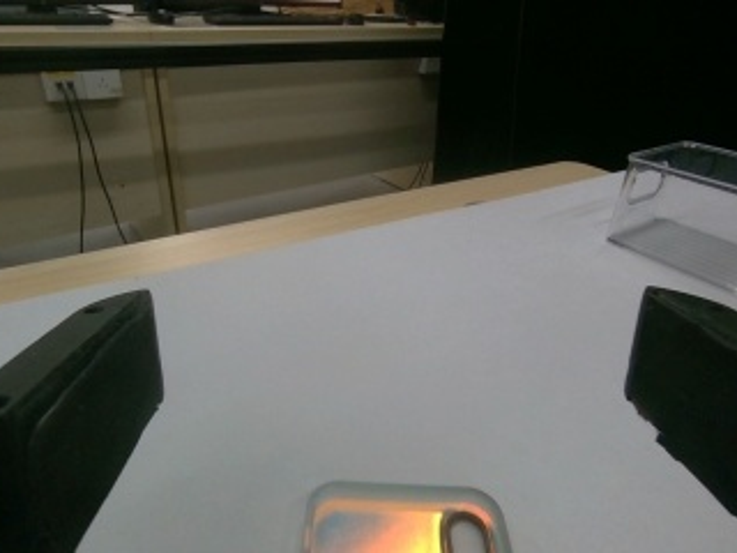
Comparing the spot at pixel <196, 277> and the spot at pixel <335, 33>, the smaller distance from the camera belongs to the spot at pixel <196, 277>.
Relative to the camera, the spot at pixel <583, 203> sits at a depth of 51cm.
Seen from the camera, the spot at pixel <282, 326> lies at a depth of 30cm.
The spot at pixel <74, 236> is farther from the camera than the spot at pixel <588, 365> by 104cm.
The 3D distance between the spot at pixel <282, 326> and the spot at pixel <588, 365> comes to 18cm.
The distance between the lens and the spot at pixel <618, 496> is 21cm.
